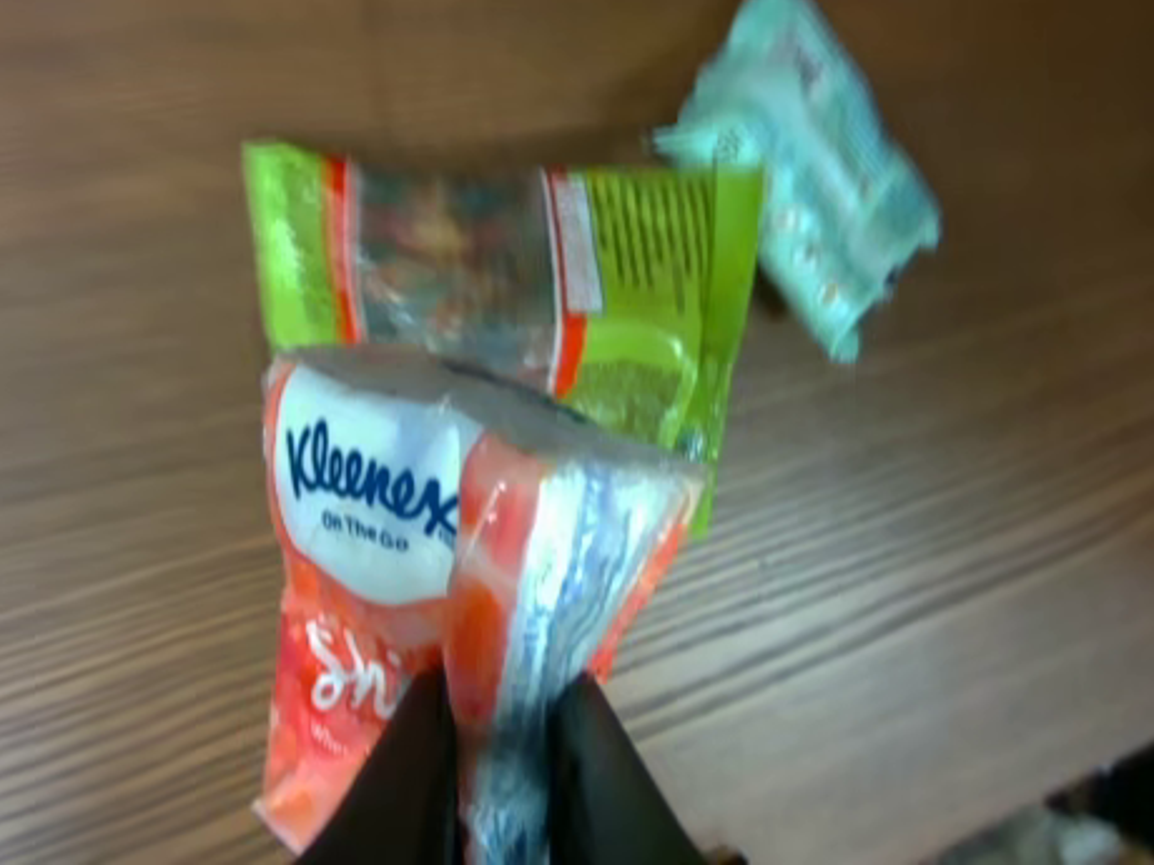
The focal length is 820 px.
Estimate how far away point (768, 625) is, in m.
0.373
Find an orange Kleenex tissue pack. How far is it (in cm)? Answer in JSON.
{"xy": [405, 527], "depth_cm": 8.8}
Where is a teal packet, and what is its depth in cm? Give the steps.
Location: (806, 149)
Edges: (717, 53), (899, 273)
Size in the image = sqrt((899 - 717)^2 + (273 - 53)^2) = 286 px
Physical size: about 11.4 cm
Distance from the camera = focal length * physical size / size in the image = 820 * 11.4 / 286 = 32.7 cm
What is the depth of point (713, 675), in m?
0.368
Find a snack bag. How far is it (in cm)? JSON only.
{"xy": [495, 279], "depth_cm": 26.4}
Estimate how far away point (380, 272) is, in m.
0.262
